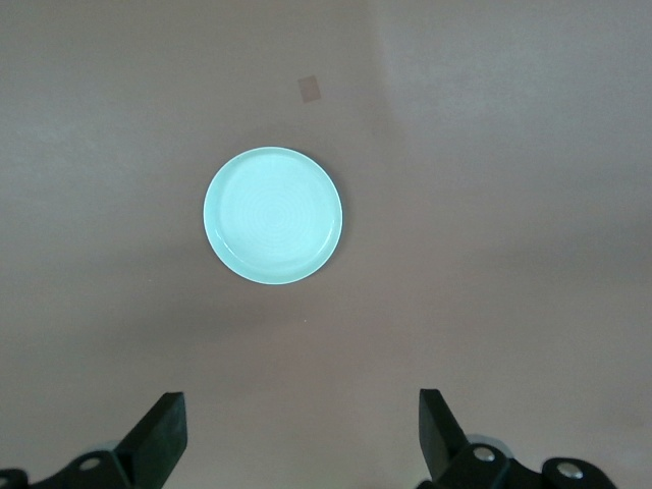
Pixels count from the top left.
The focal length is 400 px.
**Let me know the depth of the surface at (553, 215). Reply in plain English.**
Relative to the camera, the surface at (553, 215) sits at a depth of 54.6 centimetres.

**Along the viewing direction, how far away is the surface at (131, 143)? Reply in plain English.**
In this image, the depth of the surface at (131, 143) is roughly 51.8 centimetres.

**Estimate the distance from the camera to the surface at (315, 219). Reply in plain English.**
The camera is separated from the surface at (315, 219) by 54.3 centimetres.

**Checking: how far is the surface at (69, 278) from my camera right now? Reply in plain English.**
The surface at (69, 278) appears at a camera distance of 55.8 centimetres.

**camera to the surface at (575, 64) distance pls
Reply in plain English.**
The estimated depth of the surface at (575, 64) from the camera is 50.3 centimetres.

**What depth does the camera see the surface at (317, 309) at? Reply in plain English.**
From the viewpoint of this photo, the surface at (317, 309) is 57.3 centimetres away.

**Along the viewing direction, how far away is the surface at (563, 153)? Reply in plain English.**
The range from the camera to the surface at (563, 153) is 52.7 centimetres.

